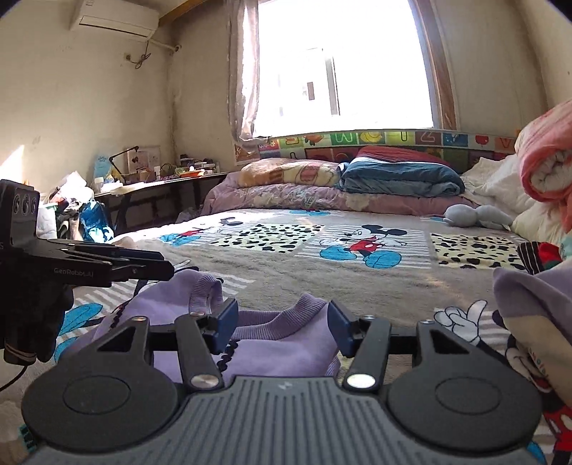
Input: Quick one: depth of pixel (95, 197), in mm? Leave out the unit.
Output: 1391
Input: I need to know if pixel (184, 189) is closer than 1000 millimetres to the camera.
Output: no
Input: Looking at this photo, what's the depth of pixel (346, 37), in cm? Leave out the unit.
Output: 142.6
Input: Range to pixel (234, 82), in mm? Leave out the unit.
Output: 1606
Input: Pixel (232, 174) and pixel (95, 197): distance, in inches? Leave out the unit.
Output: 37.2
